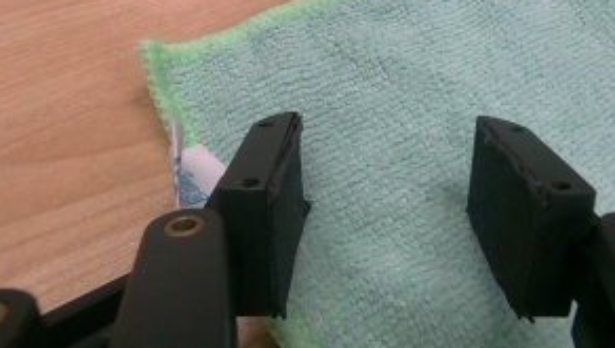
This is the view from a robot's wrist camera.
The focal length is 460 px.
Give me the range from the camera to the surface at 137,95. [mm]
About 123 mm from the camera.
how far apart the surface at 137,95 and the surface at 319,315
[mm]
Looks like 74 mm.
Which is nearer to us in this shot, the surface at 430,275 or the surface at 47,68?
The closer one is the surface at 430,275.
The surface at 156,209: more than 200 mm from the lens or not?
No.
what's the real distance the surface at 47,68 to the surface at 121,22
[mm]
Estimated: 23 mm.
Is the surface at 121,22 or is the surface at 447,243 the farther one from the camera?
That's the surface at 121,22.
